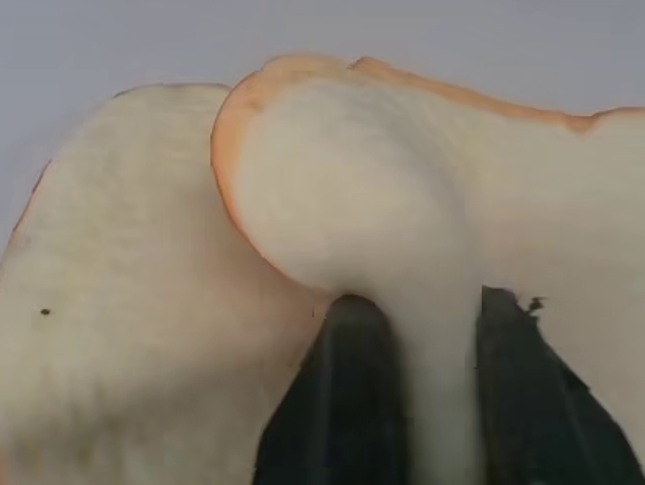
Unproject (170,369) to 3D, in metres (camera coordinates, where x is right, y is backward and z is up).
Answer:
(-0.023, -0.096, -0.019)

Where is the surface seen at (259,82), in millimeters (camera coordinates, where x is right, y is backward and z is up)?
(-10, -104, 27)

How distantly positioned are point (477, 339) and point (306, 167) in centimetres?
3.5

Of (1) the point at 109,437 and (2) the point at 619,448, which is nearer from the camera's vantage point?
(2) the point at 619,448

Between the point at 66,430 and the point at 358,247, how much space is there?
0.050 metres

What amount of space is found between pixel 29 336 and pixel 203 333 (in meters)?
0.028

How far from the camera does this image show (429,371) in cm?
7.5

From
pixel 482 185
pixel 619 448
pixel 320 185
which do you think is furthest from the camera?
pixel 482 185

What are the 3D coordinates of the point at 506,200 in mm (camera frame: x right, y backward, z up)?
(35, -116, 8)

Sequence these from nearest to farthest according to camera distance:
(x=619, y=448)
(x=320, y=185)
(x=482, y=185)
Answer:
1. (x=619, y=448)
2. (x=320, y=185)
3. (x=482, y=185)

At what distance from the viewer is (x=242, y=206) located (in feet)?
0.314

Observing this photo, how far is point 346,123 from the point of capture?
3.65 inches

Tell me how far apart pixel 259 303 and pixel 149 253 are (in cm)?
2.2

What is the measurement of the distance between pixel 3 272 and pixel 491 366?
0.085 meters

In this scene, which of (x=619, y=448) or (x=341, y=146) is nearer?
(x=619, y=448)

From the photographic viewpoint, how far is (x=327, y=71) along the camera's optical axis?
0.108 m

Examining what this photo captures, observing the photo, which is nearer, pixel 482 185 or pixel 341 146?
pixel 341 146

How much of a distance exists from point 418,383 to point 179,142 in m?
0.074

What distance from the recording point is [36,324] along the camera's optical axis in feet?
0.337

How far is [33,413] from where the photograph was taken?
0.095 m

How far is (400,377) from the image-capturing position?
74 mm

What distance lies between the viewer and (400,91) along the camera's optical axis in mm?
122

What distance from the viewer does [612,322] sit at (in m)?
0.104
